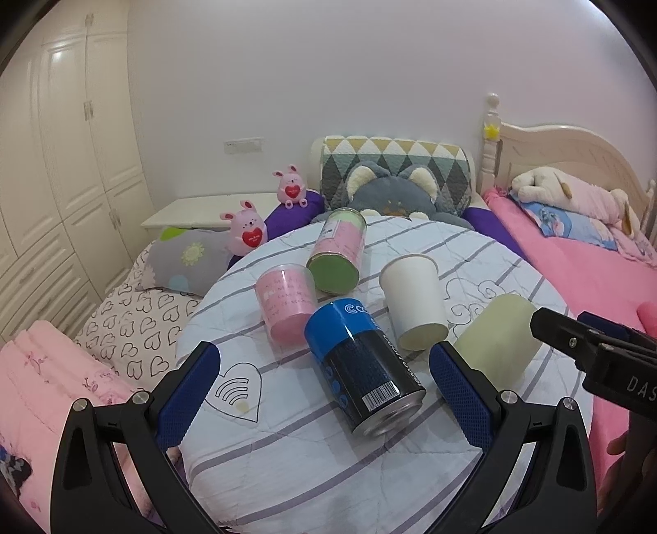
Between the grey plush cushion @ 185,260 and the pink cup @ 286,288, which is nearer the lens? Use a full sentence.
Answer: From the camera's viewpoint, the closer of the pink cup @ 286,288 and the grey plush cushion @ 185,260 is the pink cup.
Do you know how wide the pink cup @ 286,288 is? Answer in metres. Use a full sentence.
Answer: The estimated width of the pink cup @ 286,288 is 0.058 metres.
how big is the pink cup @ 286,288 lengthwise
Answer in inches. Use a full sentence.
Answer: The actual length of the pink cup @ 286,288 is close to 3.4 inches.
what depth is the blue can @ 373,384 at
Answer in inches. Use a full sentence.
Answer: In camera coordinates, the blue can @ 373,384 has a depth of 6.2 inches.
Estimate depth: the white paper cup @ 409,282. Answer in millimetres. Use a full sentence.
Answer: The white paper cup @ 409,282 lies at roughly 245 millimetres from the camera.
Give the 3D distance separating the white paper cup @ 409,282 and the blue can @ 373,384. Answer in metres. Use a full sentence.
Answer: The straight-line distance between the white paper cup @ 409,282 and the blue can @ 373,384 is 0.121 metres.
